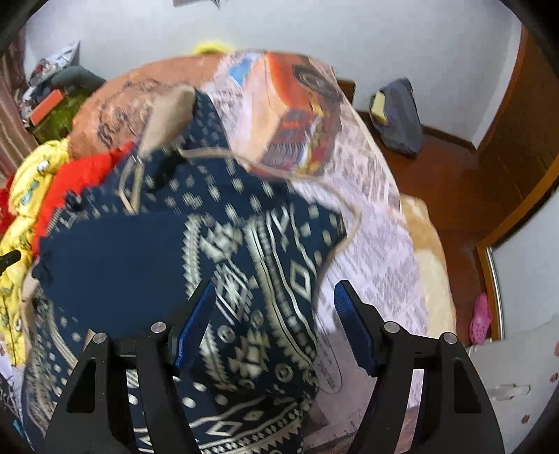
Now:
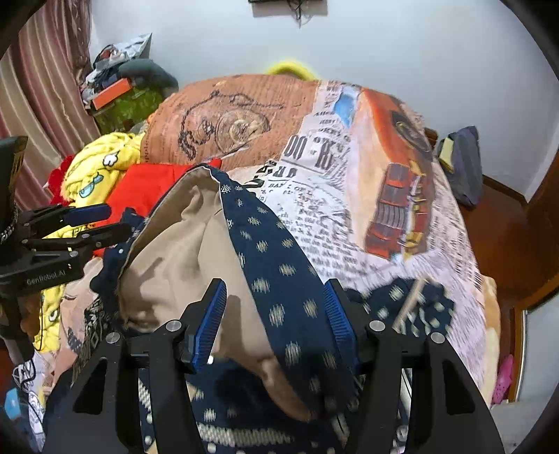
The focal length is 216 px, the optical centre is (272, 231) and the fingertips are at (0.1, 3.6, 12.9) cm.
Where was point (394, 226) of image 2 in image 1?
[285, 160]
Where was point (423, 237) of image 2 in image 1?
[321, 166]
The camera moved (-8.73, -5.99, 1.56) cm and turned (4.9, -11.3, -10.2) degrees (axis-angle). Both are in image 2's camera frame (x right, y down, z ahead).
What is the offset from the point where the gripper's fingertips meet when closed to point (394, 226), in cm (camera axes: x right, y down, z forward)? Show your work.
Match in image 1: (285, 160)
Lens distortion: too large to triangulate
Estimated depth ≈ 28.5 cm
Right of the camera ≈ 18.1 cm
Down from the camera ≈ -0.6 cm
Offset = (right, down, depth) - fingertips = (18.1, -0.6, 28.5) - (0.1, 3.6, 12.9) = (18.0, -4.2, 15.6) cm
If I closed now, would that point be between the fingertips? no
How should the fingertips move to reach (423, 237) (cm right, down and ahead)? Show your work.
Match in image 1: (321, 166)
Lens distortion: too large to triangulate
Estimated depth ≈ 26.9 cm
Right of the camera ≈ 22.9 cm
Down from the camera ≈ 1.0 cm
Offset = (right, down, depth) - fingertips = (22.9, 1.0, 26.9) - (0.1, 3.6, 12.9) = (22.8, -2.6, 14.0) cm
If I closed now, would that point be between the fingertips? no
